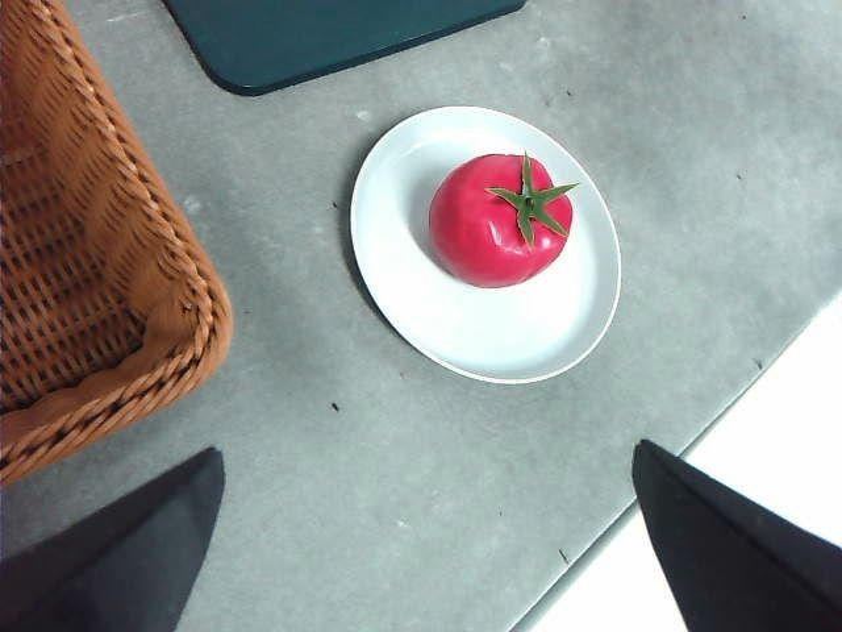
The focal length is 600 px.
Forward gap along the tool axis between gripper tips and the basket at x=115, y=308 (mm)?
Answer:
175 millimeters.
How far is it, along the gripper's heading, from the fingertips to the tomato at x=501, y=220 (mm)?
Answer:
220 millimeters.
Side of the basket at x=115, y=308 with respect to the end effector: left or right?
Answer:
Left.
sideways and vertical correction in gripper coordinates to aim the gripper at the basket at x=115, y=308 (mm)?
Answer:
Left by 157 millimeters, down by 29 millimeters.
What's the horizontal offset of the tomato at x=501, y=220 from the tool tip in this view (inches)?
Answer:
Right by 1.5 inches.
